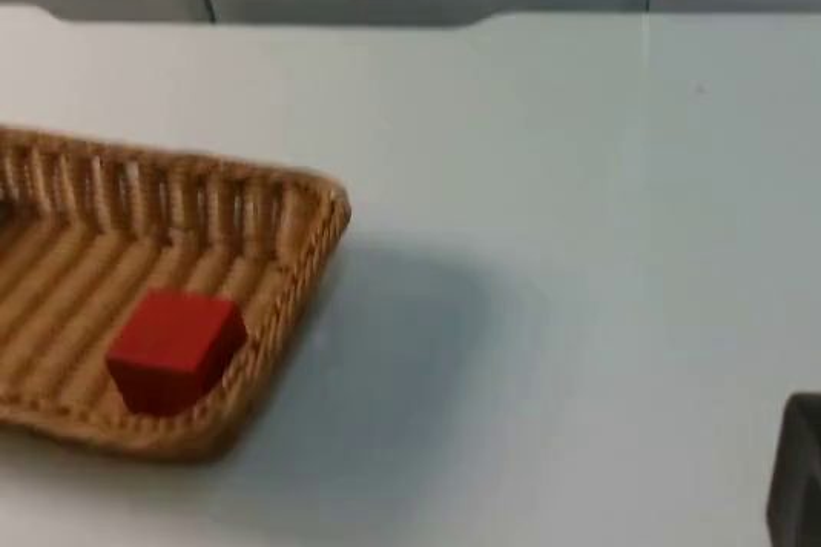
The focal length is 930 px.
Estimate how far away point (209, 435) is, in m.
0.465
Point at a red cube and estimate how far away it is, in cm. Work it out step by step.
Pixel: (178, 340)
Opposite edges: (132, 409), (210, 296)
Span in pixels = √((210 − 132)² + (409 − 296)²) = 137 px
Actual span ≈ 7.1 cm
Distance = focal length × actual span ÷ span in pixels = 930 × 7.1 ÷ 137 = 48.2 cm
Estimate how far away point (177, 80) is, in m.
0.757
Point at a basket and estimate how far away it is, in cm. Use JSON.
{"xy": [103, 223], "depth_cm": 61.6}
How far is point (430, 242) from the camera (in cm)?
61.5
